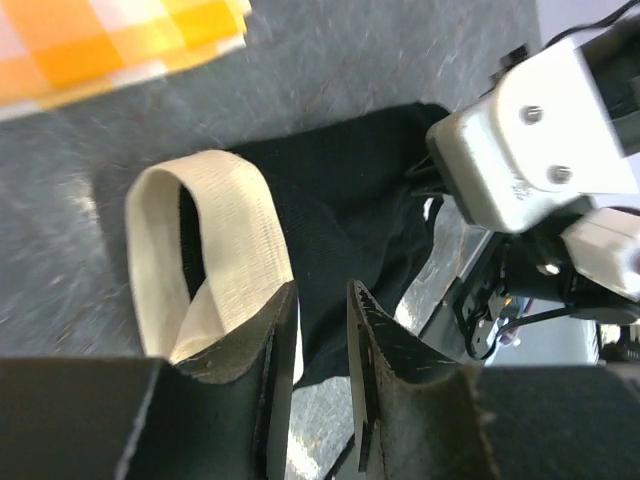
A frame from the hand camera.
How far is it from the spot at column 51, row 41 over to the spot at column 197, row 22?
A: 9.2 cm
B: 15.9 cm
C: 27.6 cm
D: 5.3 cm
D
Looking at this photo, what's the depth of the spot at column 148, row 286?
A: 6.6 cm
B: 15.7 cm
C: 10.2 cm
B
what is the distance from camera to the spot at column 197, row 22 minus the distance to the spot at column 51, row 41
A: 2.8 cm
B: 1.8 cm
A
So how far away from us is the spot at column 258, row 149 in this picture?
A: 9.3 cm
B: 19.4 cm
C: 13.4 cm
B
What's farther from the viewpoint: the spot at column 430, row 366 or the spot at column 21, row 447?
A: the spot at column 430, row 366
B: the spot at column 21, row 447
A
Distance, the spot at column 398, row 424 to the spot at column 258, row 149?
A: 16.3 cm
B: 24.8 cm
A
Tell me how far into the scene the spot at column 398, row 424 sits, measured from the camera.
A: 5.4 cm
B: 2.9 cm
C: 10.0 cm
A
